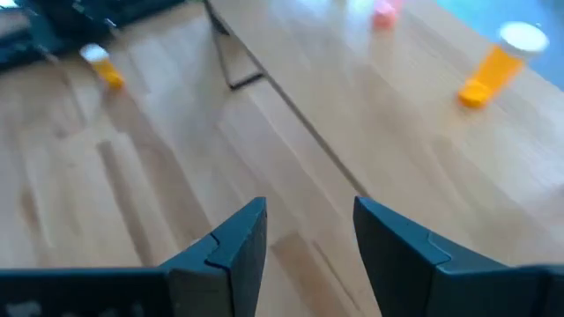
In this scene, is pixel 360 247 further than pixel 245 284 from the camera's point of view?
Yes

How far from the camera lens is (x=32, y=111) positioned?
1.404ft

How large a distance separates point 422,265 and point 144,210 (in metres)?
0.36

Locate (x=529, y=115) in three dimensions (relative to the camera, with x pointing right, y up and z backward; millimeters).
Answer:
(196, 35, -229)

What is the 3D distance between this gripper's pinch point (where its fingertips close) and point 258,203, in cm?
2.4

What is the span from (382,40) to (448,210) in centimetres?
16.9

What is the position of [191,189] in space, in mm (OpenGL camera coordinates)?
(-122, -39, -364)

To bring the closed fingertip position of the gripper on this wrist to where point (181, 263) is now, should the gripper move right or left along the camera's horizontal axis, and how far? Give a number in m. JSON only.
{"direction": "left", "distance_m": 0.032}

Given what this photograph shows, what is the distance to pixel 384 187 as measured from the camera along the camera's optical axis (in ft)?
0.67

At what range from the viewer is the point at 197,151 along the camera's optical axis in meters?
0.39

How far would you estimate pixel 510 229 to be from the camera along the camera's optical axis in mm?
188

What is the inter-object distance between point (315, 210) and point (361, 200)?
0.828ft

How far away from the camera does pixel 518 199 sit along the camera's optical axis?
0.646ft

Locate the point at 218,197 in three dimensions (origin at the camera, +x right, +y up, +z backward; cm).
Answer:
(-8.5, -4.9, -35.8)

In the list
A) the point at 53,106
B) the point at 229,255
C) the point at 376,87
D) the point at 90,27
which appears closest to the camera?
the point at 229,255

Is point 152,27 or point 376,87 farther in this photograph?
point 152,27

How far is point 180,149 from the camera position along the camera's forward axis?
15.46 inches

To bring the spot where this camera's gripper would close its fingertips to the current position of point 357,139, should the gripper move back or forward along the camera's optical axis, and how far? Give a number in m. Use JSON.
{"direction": "forward", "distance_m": 0.113}

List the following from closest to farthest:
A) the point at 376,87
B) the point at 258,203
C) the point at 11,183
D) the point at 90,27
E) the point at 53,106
1. the point at 258,203
2. the point at 376,87
3. the point at 11,183
4. the point at 53,106
5. the point at 90,27

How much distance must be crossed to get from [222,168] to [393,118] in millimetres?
230

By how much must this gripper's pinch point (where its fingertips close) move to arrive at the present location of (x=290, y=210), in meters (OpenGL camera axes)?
(-0.007, -0.044, -0.240)

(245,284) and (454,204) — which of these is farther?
(454,204)

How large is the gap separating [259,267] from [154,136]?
0.37 meters

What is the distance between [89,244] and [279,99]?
308 millimetres

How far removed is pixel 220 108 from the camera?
0.42 metres

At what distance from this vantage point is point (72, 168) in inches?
15.01

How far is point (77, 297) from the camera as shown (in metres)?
0.04
